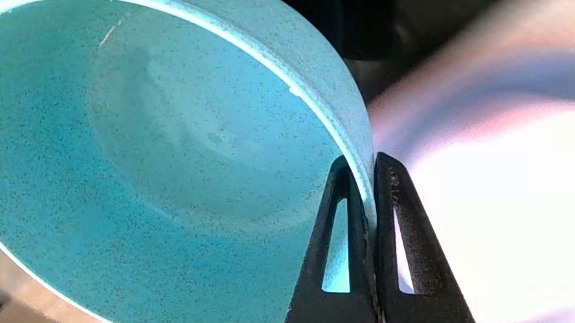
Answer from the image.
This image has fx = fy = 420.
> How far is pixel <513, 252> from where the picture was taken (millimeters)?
Around 269 millimeters.
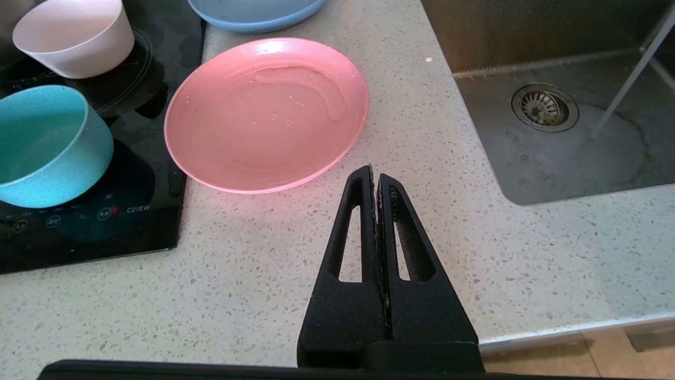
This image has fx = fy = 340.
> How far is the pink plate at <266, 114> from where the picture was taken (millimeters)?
Around 370 millimeters.
